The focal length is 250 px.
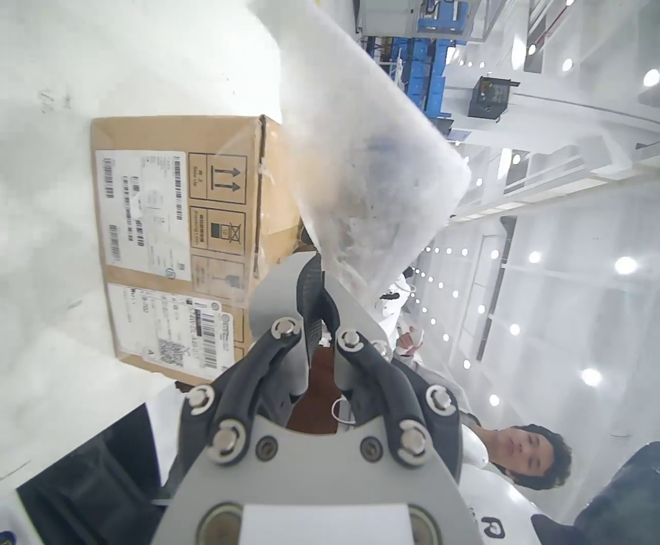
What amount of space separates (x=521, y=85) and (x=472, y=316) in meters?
5.22

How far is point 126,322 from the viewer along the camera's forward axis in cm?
23.9

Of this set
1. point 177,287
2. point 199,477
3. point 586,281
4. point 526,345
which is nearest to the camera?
point 199,477

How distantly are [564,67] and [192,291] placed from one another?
7.37 meters

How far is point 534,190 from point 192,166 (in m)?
7.40

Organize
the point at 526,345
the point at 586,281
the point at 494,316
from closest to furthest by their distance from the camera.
the point at 586,281, the point at 526,345, the point at 494,316

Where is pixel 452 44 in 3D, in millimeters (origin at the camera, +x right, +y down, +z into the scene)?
(2653, -4633, 4571)

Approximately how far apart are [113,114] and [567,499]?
6186 millimetres

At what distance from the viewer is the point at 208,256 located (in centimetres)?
19.5

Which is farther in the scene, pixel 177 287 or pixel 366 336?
pixel 177 287

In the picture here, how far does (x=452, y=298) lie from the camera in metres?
7.02

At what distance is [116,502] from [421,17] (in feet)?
19.14

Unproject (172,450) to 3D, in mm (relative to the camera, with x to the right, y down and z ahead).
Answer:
(-496, 585, 786)

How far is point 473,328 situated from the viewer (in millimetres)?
6382

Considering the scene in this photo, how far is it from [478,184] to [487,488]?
24.943 ft

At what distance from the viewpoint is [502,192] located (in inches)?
231.62

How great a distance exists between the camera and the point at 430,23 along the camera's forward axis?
3.60 m

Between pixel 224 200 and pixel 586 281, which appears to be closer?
pixel 224 200

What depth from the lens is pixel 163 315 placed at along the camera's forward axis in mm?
224

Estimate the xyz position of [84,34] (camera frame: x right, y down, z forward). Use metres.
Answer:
(-0.191, -0.195, 0.169)

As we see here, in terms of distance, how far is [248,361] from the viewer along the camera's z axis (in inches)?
3.11

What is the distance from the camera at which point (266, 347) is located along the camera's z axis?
3.25 inches

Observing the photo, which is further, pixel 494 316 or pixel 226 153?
pixel 494 316
